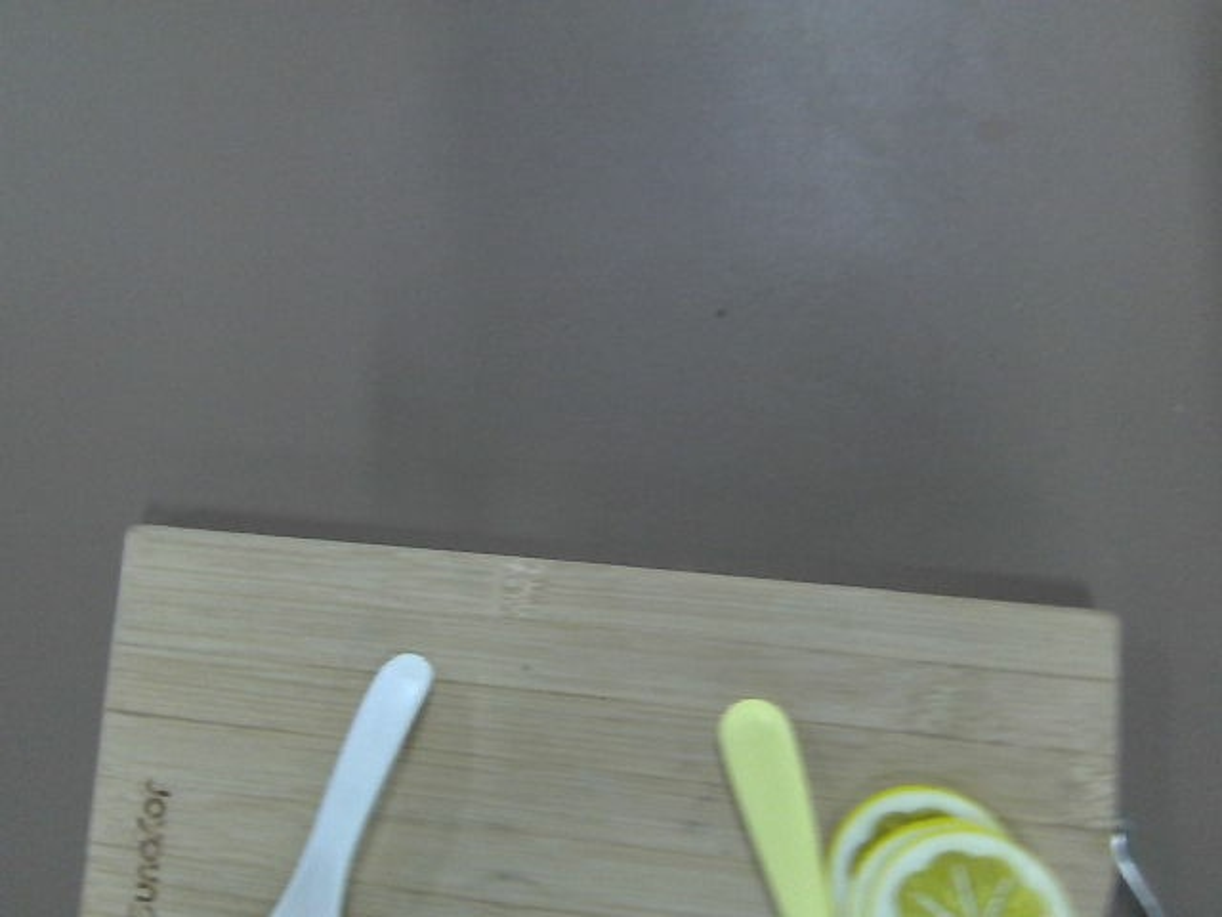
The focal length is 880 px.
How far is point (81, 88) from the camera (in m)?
0.350
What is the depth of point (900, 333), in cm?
30.3
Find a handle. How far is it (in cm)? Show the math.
Location: (760, 753)
Endpoints: (743, 820), (810, 801)
Apparent size = √((810 − 743)² + (820 − 801)²) = 70 px
Real size ≈ 2.1 cm
Distance from the camera = focal length × real size / apparent size = 880 × 2.1 / 70 = 26.4 cm
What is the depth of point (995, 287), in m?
0.301
